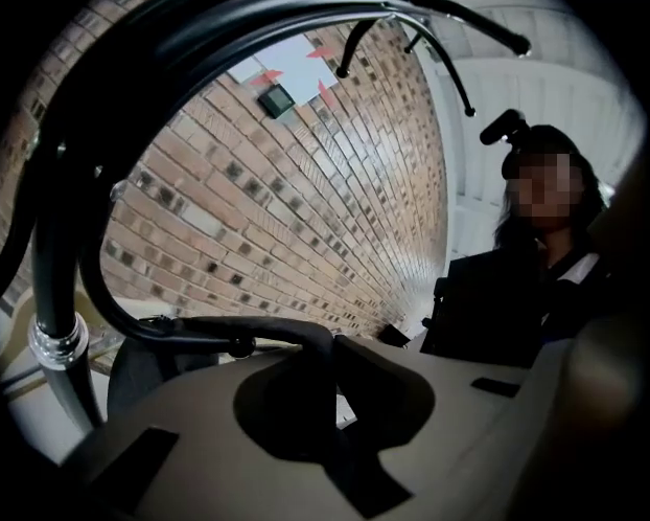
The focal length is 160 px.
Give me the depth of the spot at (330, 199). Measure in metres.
Maybe 0.590 m.
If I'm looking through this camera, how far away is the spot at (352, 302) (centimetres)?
102.6 cm, roughly.
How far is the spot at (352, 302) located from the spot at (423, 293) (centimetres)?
It's about 173.1 cm.
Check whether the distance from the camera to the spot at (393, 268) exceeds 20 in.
Yes.
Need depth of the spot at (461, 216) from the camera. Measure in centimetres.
Approximately 157.4 cm.
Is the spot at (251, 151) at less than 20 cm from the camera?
No.
